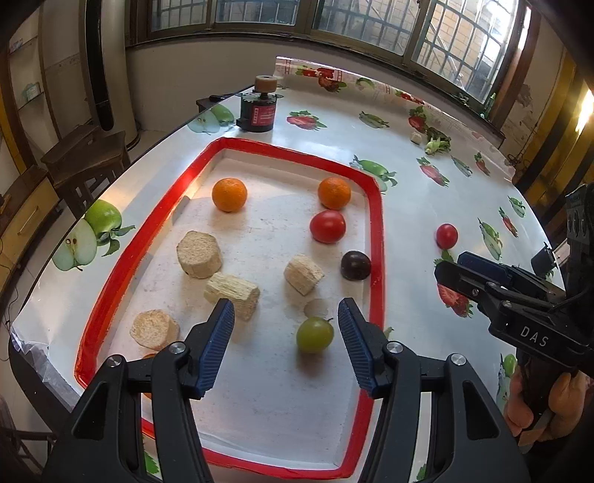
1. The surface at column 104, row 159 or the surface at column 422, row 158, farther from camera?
the surface at column 104, row 159
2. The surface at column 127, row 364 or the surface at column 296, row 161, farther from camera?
the surface at column 296, row 161
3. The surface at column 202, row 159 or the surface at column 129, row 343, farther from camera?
the surface at column 202, row 159
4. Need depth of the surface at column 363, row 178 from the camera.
258 millimetres
